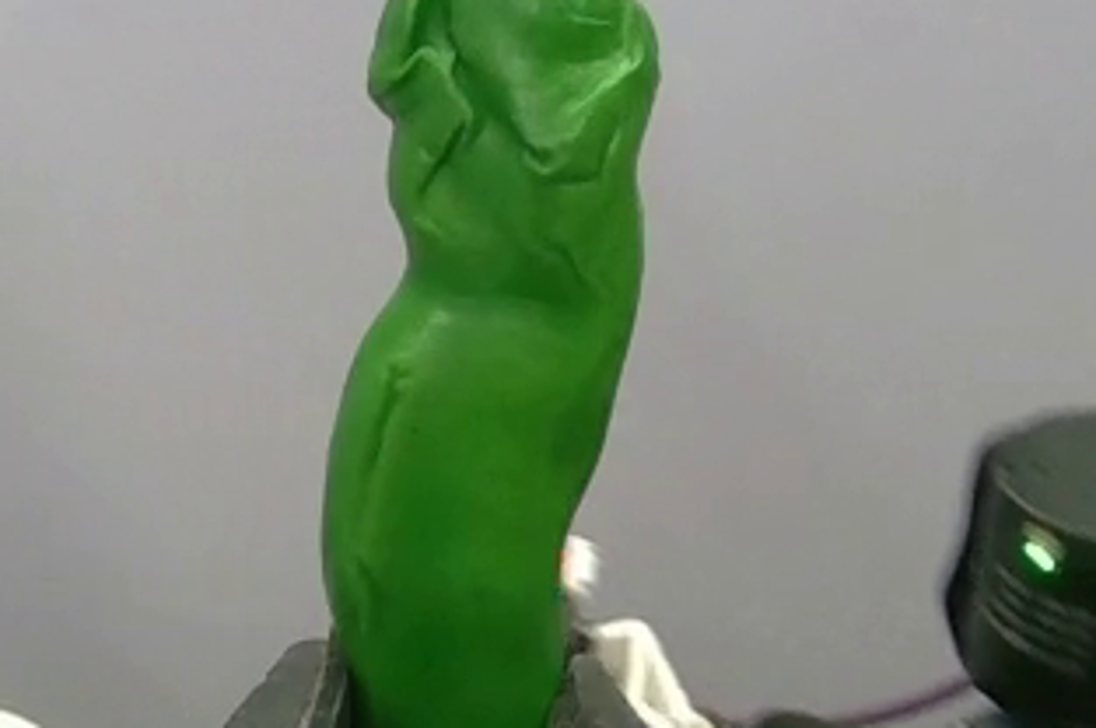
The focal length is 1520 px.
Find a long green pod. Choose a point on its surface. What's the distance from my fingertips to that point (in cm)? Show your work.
Where the fingertips would meet: pixel (450, 699), depth ≈ 14.9 cm
Long green pod: pixel (512, 40), depth ≈ 11.5 cm
Ahead = object depth - fingertip depth = 11.5 - 14.9 = -3.4 cm
Right of the fingertips ≈ 0.5 cm
Down from the fingertips ≈ -5.4 cm
Total distance = sqrt(ahead^2 + right^2 + down^2) = sqrt((-3.4)^2 + 0.5^2 + (-5.4)^2) = 6.4 cm
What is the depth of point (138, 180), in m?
0.733
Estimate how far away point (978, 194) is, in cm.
65.9
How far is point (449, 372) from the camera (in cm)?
12.1
